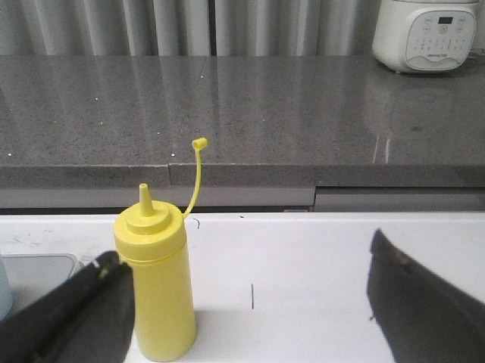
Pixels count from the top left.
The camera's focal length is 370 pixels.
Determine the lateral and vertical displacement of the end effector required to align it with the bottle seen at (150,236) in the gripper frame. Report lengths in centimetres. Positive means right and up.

[-8.0, -8.9]

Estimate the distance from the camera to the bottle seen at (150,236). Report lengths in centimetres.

31.3

